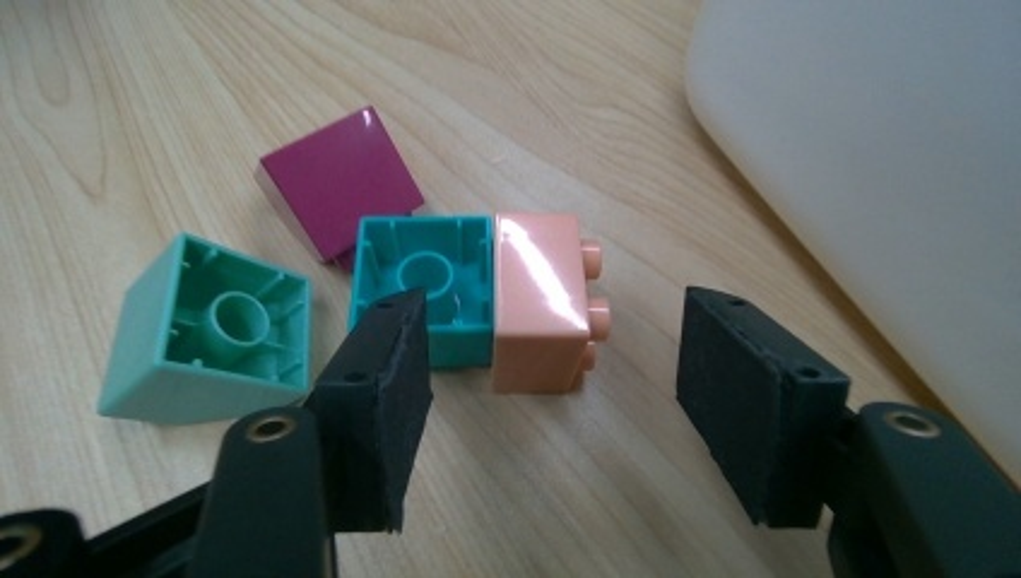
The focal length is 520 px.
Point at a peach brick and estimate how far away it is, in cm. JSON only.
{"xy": [538, 299], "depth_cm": 10.7}
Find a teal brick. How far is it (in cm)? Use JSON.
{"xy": [461, 340], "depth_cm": 11.4}
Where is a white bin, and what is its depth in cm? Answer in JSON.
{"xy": [868, 155], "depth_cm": 11.7}
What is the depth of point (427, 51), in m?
0.197
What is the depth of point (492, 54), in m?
0.198
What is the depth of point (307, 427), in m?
0.064
